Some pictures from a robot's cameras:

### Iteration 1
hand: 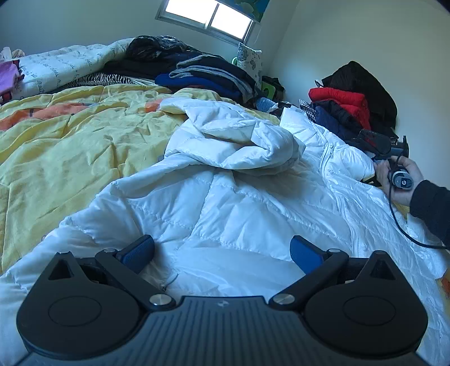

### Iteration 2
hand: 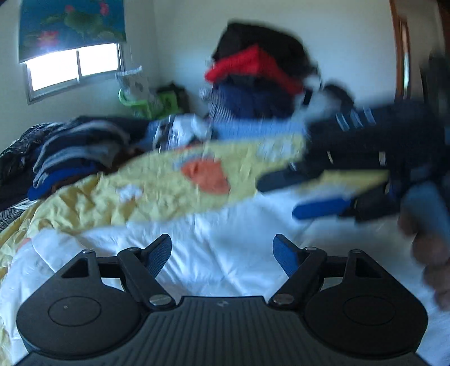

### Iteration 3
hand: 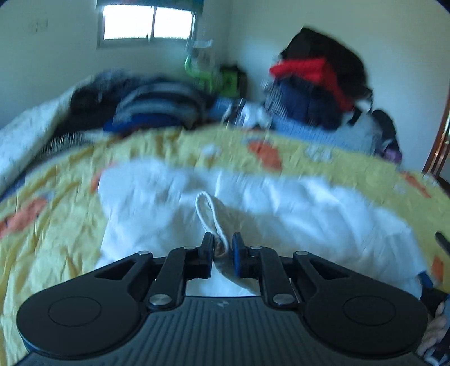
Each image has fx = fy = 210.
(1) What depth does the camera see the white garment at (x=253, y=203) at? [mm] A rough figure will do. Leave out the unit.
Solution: 320
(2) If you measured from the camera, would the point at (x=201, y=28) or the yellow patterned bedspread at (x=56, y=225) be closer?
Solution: yellow patterned bedspread at (x=56, y=225)
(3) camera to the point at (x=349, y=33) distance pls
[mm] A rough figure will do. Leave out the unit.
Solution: 1325
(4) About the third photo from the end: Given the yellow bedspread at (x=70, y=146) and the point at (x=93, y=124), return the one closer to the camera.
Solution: yellow bedspread at (x=70, y=146)
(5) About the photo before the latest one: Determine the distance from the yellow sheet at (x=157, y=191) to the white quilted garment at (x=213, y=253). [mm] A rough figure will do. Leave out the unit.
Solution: 200
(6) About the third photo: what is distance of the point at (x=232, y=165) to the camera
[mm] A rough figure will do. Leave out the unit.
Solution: 475
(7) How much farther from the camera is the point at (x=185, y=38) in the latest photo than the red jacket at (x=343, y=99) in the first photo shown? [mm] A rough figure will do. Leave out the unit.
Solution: 545
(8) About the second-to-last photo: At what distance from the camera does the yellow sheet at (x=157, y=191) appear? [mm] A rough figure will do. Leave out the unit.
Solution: 361
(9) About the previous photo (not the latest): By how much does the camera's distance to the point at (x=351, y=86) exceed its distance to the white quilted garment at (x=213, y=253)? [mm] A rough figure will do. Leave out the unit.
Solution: 1270
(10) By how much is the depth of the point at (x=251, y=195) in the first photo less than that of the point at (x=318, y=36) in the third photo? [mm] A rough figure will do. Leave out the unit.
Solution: 1034
